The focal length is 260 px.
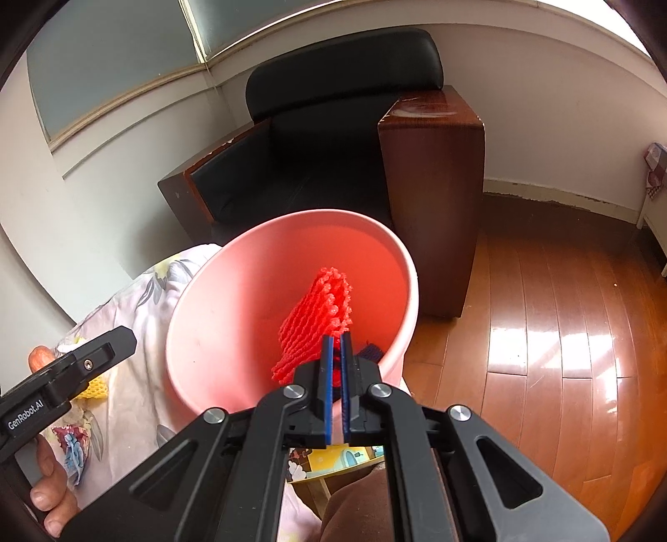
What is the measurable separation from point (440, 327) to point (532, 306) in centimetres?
32.2

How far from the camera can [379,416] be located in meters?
0.07

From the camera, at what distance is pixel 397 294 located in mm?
213

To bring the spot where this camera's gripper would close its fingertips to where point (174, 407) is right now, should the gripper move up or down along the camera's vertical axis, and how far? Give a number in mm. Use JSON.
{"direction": "down", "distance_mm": 81}

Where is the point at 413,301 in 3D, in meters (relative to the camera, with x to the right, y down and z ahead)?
(0.050, 0.017, 0.156)

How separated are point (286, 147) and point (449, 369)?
0.95 meters

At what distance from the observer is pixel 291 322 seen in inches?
6.47

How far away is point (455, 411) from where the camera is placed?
65 mm

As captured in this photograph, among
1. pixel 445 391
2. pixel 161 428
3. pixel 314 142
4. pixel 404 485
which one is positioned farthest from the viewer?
pixel 314 142

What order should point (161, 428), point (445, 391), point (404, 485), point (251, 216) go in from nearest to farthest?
point (404, 485) < point (161, 428) < point (445, 391) < point (251, 216)

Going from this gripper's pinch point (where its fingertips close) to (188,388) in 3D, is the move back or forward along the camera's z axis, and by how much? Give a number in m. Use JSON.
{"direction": "forward", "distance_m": 0.033}

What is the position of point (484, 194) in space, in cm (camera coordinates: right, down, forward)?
(73.8, -39.7, 106.4)

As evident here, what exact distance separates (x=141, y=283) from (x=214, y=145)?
2.180 ft

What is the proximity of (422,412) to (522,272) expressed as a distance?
89.8 cm

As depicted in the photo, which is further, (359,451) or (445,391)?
(445,391)

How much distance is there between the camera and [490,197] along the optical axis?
3.389ft

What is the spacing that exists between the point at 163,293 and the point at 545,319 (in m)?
0.93

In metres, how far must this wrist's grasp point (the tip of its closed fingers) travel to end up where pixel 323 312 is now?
0.02

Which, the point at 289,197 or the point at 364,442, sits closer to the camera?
the point at 364,442

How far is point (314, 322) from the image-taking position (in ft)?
0.47

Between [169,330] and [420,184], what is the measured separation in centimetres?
43.2

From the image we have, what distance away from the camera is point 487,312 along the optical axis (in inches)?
26.00

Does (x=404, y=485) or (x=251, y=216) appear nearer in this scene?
(x=404, y=485)

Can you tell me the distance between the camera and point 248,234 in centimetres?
27.4

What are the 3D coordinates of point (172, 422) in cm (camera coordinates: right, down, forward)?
(-13.9, 12.7, 16.2)

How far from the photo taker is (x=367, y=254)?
25.4 cm

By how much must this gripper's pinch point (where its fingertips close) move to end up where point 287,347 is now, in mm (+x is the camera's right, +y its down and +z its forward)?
(-32, 11, 33)
